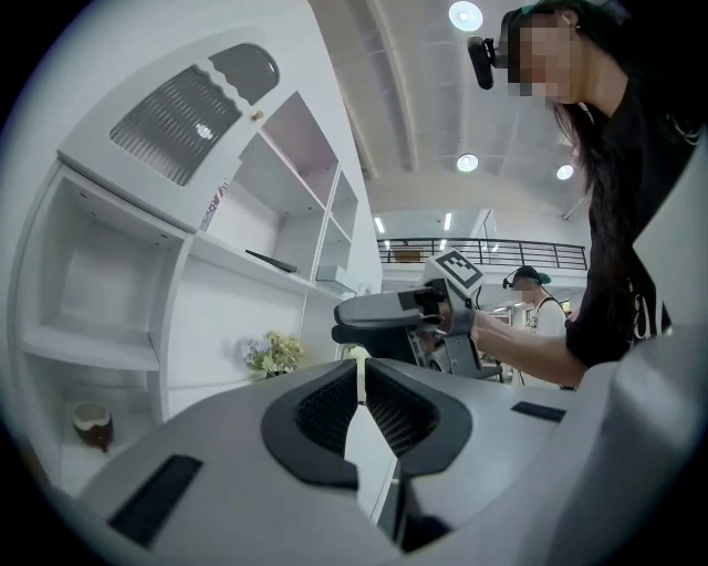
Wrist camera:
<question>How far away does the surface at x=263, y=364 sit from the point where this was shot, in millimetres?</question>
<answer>539</answer>
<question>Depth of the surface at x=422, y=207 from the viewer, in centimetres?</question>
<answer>495.9</answer>
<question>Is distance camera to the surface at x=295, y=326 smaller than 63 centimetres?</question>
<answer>no</answer>
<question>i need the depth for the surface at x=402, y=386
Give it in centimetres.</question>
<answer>7.3</answer>
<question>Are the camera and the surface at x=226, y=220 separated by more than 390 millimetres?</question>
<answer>yes</answer>
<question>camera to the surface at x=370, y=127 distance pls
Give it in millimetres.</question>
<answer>3457</answer>
